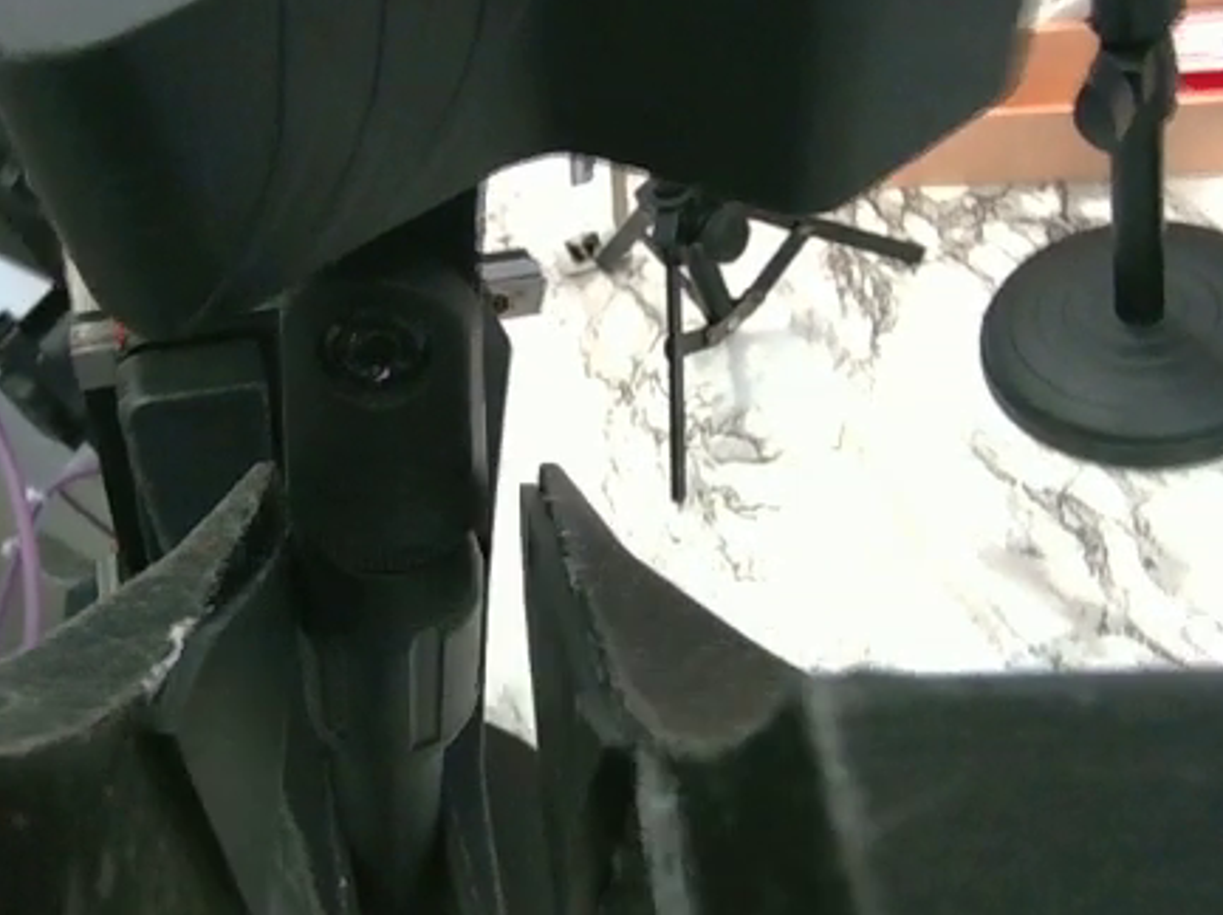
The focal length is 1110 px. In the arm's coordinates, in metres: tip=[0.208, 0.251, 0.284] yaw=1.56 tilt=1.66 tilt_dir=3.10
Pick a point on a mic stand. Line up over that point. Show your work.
Mic stand: pixel (1150, 345)
Where the gripper would land: (428, 486)
Gap right in the image ≈ 0.172 m
Gap up in the image ≈ 0.192 m
Image right, in the arm's axes = (cos(yaw), sin(yaw)) = (cos(1.56), sin(1.56)) = (0.011, 1.000)
Image up, in the arm's axes = (-sin(yaw), cos(yaw)) = (-1.000, 0.011)
Move = gap right × image right + gap up × image up = 0.172 × (0.011, 1.000) + 0.192 × (-1.000, 0.011) = (-0.190, 0.174) m
New position = tip + move = (0.208, 0.251) + (-0.190, 0.174) = (0.018, 0.425) m
Distance to move = √((-0.190)² + 0.174²) = 0.258 m
Lined up before moving (within 0.02 m)? 0.258 ≥ 0.02, so no
